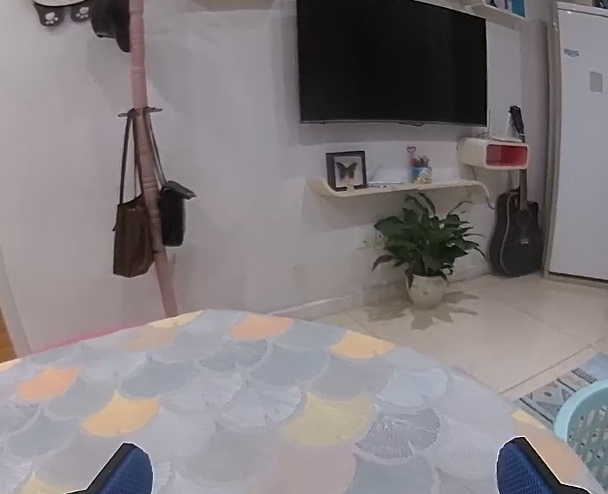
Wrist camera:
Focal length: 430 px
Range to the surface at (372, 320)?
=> 191.8 centimeters.
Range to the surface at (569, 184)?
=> 213.1 centimeters.
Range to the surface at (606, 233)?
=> 209.4 centimeters.
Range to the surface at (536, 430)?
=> 21.9 centimeters.
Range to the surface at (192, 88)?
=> 155.5 centimeters.
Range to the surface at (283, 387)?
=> 28.4 centimeters.
